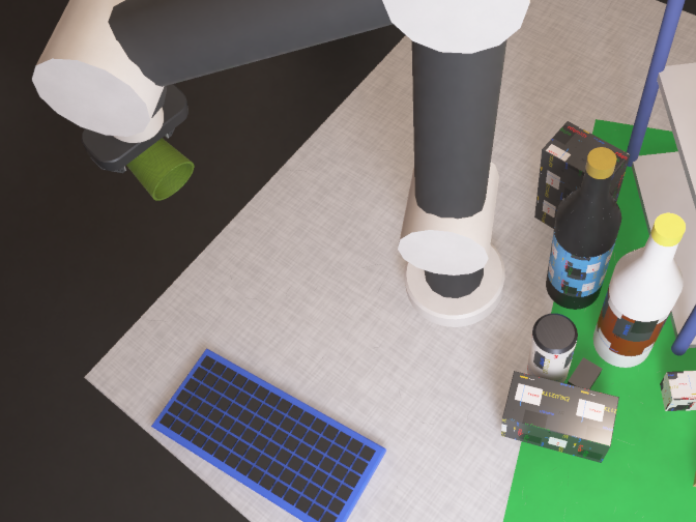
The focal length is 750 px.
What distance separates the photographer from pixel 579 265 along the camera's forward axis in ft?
3.02

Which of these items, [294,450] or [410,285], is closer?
[294,450]

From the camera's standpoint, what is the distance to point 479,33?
0.57 metres

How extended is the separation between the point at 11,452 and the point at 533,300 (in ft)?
4.47

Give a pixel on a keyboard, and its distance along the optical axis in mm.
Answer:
[269, 440], 997 mm

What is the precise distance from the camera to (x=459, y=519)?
923 millimetres

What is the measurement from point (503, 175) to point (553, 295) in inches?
8.92

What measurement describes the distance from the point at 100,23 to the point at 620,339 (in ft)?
2.23

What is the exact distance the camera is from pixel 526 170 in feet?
3.78

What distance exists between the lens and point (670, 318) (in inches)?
39.34

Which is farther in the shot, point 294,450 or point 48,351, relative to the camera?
point 48,351

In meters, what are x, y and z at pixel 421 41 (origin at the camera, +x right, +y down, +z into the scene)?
(0.058, -0.174, 0.589)

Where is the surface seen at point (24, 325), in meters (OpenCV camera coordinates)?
(-0.838, 0.168, 1.968)

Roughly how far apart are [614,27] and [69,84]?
0.94m

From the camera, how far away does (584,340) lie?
3.296 ft

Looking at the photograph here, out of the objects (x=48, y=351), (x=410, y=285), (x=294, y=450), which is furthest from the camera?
(x=48, y=351)

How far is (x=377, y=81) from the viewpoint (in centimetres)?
128.9

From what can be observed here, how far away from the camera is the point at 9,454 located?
5.909ft
